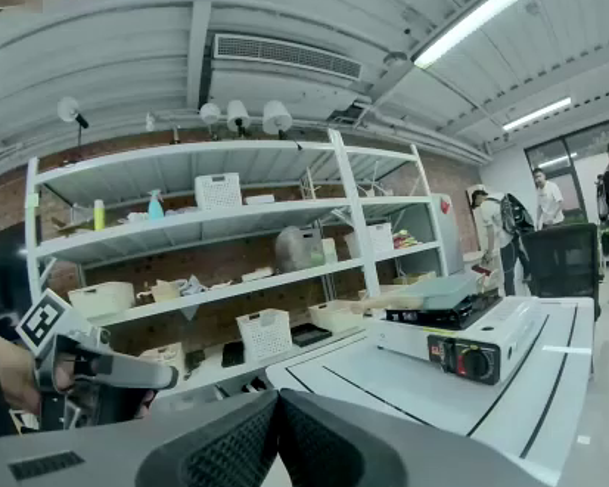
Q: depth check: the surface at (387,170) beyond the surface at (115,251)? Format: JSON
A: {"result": true}
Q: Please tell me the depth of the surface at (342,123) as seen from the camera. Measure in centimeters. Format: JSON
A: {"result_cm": 248.4}
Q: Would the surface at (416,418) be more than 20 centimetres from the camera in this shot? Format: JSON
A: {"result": true}
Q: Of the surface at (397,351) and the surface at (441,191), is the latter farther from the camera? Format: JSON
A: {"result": true}
